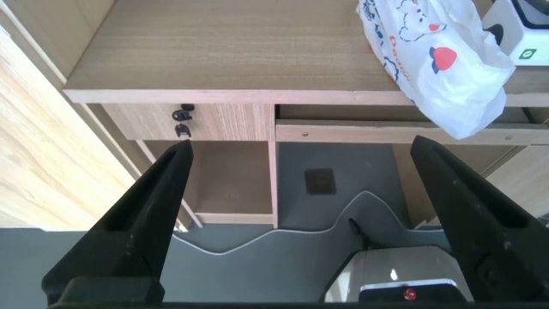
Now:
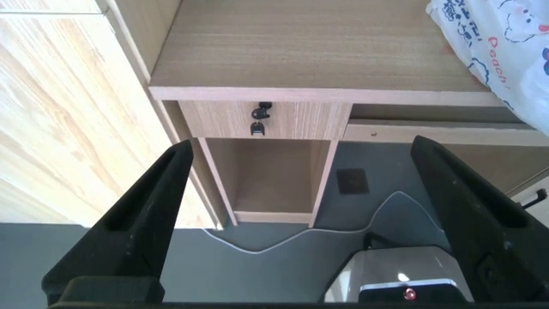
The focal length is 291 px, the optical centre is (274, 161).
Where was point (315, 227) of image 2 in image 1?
[280, 227]
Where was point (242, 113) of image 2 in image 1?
[167, 115]
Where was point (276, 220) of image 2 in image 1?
[240, 221]
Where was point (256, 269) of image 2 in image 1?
[218, 270]
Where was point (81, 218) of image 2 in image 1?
[38, 222]
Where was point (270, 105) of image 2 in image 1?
[192, 106]
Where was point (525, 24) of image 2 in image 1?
[418, 23]
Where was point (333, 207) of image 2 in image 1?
[299, 207]
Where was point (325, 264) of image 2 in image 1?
[288, 265]
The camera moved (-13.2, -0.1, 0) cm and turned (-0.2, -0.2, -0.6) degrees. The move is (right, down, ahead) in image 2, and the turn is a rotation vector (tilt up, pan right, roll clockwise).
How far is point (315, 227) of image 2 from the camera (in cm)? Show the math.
Match in image 1: (280, 227)
Lens distortion: small
Corrected for the turn = (280, 227) rotated by (0.2, 0.2, 0.6) degrees = (280, 226)
Parallax in x = 280 - 315 = -35 px
Pixels from centre = 280 - 274 = 6 px
Depth = (focal length · move right - pixels from centre · move ahead) / parallax = (291 · (-13.2) - 6 · 0) / (-35) = (-3841.2 - 0) / (-35) = -3841.2 / (-35) = 109.7 cm
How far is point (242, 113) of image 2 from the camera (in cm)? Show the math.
Match in image 1: (167, 115)
Lens distortion: small
Corrected for the turn = (167, 115) rotated by (0.2, 0.2, 0.6) degrees = (169, 113)
Parallax in x = 169 - 242 = -73 px
Pixels from centre = 169 - 274 = -105 px
Depth = (focal length · move right - pixels from centre · move ahead) / parallax = (291 · (-13.2) - (-105) · 0) / (-73) = (-3841.2 - 0) / (-73) = -3841.2 / (-73) = 52.6 cm
